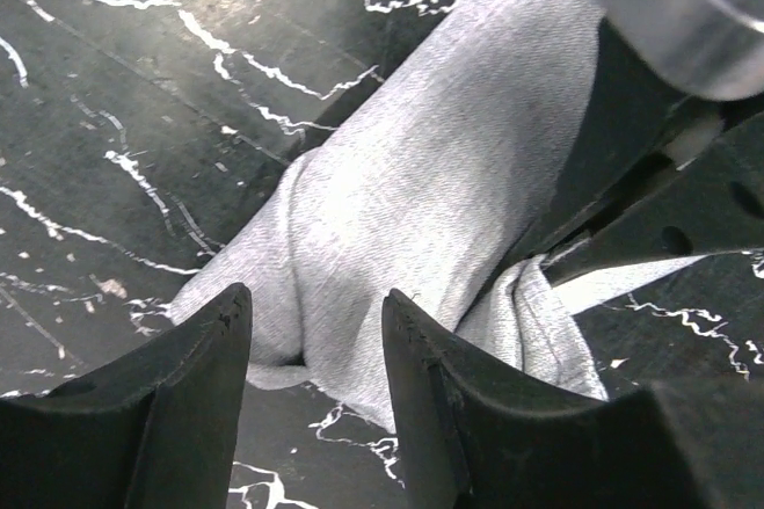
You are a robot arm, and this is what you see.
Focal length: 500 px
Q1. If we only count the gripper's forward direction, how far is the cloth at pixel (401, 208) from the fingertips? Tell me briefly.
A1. 3.1cm from the fingertips.

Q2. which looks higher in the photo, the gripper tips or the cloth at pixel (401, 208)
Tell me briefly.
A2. In the photo, the cloth at pixel (401, 208) appears higher than the gripper tips.

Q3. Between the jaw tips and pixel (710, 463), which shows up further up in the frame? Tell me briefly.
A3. In the frame, the jaw tips appear further up.

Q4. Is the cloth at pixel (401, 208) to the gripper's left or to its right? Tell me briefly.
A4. It's right for the cloth at pixel (401, 208).

